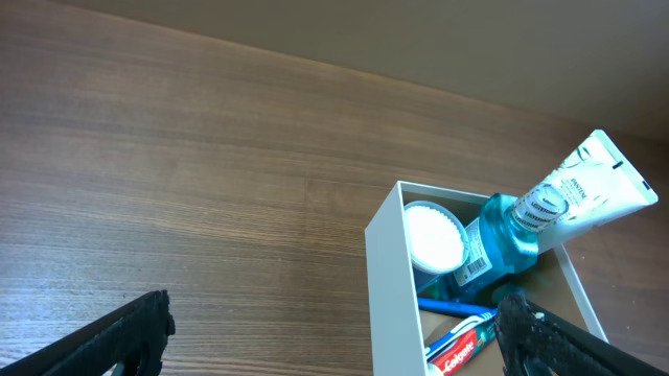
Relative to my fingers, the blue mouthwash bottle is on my right.
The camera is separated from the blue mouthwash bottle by 0.317 metres.
